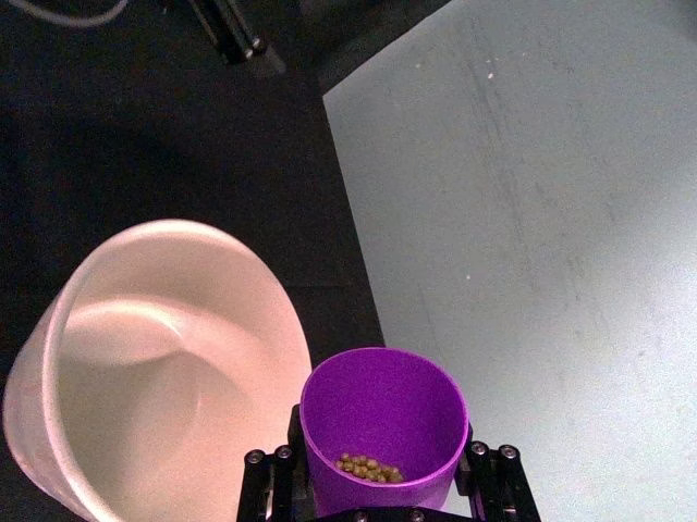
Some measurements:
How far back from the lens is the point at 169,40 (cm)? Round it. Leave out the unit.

34

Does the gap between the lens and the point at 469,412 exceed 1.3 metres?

No

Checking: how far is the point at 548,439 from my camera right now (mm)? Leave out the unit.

659

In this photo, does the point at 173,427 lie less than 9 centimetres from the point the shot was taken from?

No

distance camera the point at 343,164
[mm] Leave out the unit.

867

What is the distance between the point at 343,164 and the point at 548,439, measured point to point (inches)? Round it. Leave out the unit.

24

